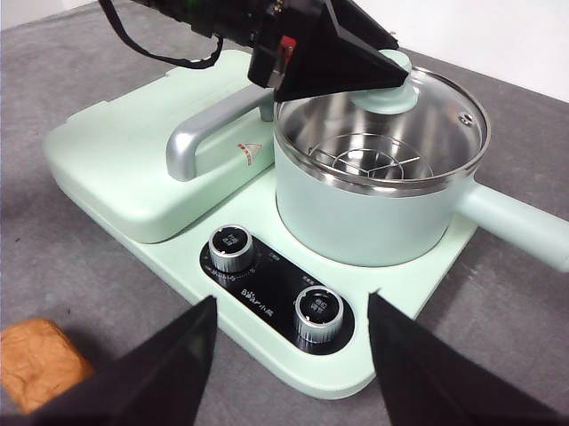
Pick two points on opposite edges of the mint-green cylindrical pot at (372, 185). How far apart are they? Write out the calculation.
True size ≈ 14.6 cm
Edge pixels: (420, 255), (424, 70)
Apparent size = √((424 - 420)² + (255 - 70)²) = 185 px
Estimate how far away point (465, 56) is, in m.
0.638
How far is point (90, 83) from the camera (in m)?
0.588
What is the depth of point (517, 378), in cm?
31.1
